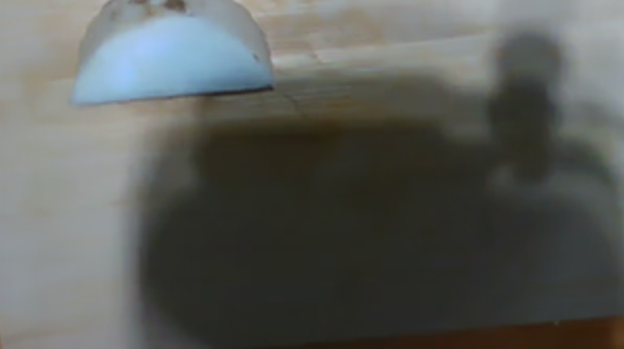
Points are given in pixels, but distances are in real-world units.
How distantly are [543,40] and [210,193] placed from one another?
15.2cm

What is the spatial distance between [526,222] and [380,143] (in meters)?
0.073

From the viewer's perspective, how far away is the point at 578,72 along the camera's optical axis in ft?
1.326

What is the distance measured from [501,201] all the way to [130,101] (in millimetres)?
165

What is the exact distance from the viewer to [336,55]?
39.5 cm

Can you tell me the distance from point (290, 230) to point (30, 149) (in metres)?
0.117

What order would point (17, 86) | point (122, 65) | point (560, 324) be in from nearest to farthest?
point (122, 65) < point (17, 86) < point (560, 324)

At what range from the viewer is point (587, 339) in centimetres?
44.1

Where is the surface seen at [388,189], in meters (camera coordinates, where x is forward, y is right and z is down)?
(0.410, 0.033, 0.006)

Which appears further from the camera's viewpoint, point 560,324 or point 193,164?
point 560,324

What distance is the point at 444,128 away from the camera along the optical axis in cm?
40.5

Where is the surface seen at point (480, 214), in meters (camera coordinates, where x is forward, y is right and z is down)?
(0.416, 0.072, 0.017)

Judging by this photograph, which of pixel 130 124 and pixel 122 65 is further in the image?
pixel 130 124

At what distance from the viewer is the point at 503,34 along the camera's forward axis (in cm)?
39.8

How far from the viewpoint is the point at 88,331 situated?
42.0 cm

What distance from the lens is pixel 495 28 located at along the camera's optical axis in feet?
1.302

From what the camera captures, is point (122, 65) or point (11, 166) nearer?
point (122, 65)

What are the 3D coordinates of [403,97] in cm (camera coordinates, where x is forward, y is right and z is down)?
(40.1, 3.8, -3.3)

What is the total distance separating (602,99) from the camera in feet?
1.339

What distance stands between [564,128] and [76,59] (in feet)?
0.679

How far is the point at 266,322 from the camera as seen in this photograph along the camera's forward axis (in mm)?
423

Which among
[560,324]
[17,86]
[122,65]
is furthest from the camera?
[560,324]

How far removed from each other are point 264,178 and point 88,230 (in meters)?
0.081
